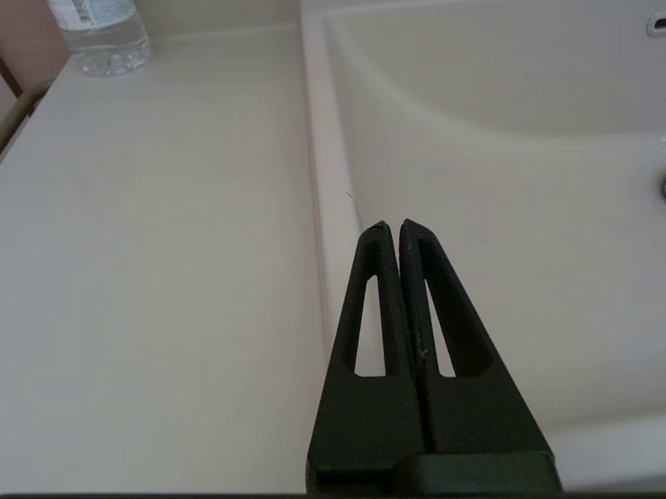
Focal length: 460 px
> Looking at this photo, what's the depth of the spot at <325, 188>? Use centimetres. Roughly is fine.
About 21 centimetres.
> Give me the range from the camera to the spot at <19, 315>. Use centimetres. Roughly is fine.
About 27 centimetres.
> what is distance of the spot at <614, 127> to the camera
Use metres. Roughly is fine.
About 0.40 metres.
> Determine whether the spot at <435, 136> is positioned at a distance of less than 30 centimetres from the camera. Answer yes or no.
No.
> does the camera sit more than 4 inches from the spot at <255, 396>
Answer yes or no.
Yes.
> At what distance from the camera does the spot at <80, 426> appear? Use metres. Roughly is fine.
About 0.22 metres.
